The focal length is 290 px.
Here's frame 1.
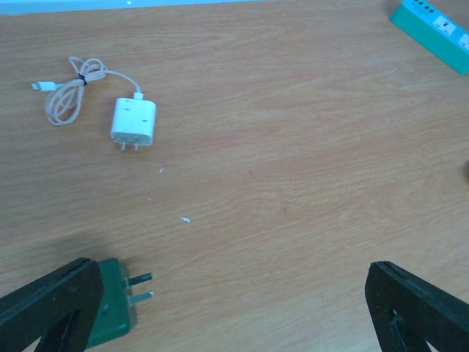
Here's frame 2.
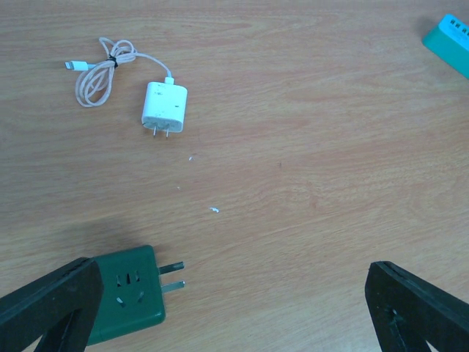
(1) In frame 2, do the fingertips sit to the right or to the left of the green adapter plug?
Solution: right
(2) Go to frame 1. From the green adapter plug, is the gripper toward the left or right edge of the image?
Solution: right
